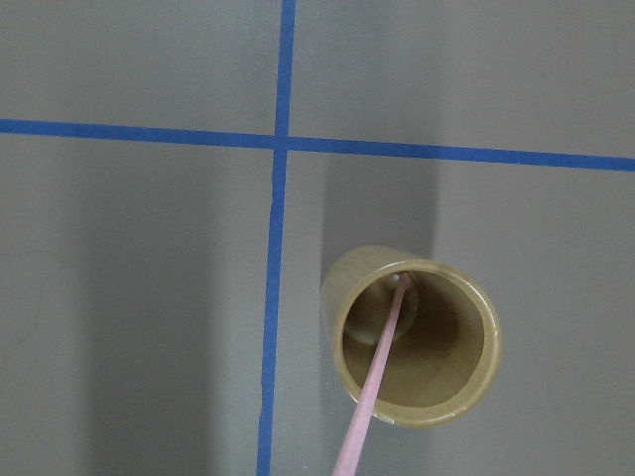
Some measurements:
[request] Find the depth of the point at <400, 176>. Measure in centimetres. Round it. Digits only.
[reply] 34
[request] Find the depth of the pink chopstick near <368, 393>. Measure in centimetres. Round it. Digits only.
[reply] 21
[request] Find the depth of the tan cup near <417, 337>. Measure in centimetres. Round it. Digits only.
[reply] 32
[request] Find the depth of the point at <369, 113>. Measure in centimetres. Round it. Digits only.
[reply] 34
[request] Find the depth of the point at <113, 132>. Measure in centimetres. Round it. Digits only.
[reply] 33
